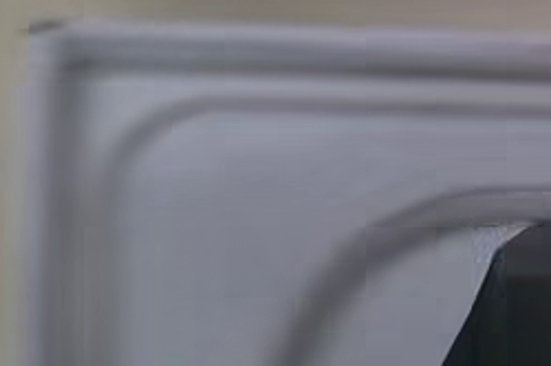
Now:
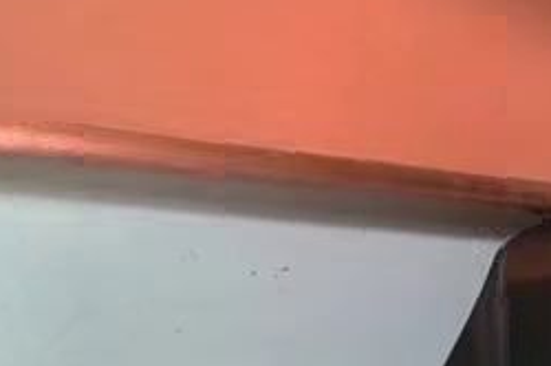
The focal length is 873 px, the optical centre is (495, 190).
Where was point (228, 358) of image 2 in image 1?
out of view
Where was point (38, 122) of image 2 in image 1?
out of view
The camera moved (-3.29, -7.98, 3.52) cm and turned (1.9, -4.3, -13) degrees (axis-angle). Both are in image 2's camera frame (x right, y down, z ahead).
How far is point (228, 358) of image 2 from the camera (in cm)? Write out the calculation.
Match in image 1: out of view, so can't triangulate
Depth by eye ≈ 9.0 cm
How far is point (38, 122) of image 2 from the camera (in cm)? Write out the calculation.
Match in image 1: out of view, so can't triangulate
Depth by eye ≈ 8.3 cm
